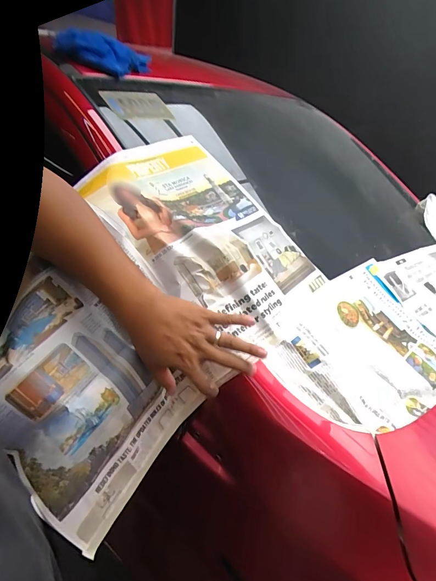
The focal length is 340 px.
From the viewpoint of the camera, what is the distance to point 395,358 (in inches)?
23.96

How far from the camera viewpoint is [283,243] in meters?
0.655

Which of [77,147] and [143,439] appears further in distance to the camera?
[77,147]

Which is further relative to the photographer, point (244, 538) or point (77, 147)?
point (77, 147)

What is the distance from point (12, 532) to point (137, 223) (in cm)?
39.7

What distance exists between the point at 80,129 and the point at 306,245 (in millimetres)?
502

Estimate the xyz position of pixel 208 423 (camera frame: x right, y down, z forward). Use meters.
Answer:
(-0.015, 0.212, 0.549)

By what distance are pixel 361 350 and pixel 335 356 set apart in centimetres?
7.1

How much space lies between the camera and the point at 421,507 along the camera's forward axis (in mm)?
424

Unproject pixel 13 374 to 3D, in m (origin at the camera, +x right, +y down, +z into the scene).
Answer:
(-0.240, 0.098, 0.404)

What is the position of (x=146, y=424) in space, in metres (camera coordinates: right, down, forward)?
(-0.104, 0.195, 0.502)

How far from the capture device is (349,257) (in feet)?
2.458

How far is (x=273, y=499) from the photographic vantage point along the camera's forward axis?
49.6 cm

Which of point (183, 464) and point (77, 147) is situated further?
point (77, 147)

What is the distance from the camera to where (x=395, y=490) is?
436 millimetres

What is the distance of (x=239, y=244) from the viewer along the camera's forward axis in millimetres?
591

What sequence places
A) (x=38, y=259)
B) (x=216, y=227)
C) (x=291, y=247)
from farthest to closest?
(x=291, y=247), (x=216, y=227), (x=38, y=259)

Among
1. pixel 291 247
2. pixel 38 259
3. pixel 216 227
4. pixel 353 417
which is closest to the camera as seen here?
pixel 38 259

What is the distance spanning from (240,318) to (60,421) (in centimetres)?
25.7

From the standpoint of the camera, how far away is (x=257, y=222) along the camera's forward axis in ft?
2.207

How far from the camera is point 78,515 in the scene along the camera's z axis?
1.376ft

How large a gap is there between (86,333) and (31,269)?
11.2 centimetres

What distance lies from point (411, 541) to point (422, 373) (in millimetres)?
269
